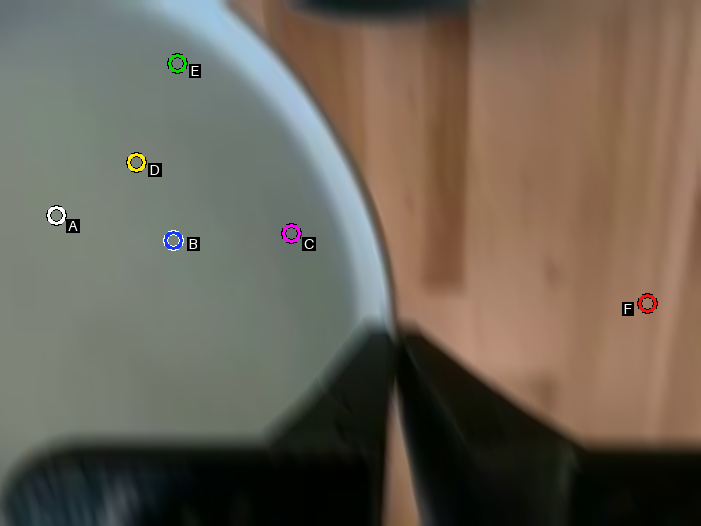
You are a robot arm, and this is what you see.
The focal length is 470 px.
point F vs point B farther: point F
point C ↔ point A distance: 66 millimetres
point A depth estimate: 126 millimetres
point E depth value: 107 millimetres
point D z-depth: 118 millimetres
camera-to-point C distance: 114 millimetres
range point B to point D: 21 millimetres
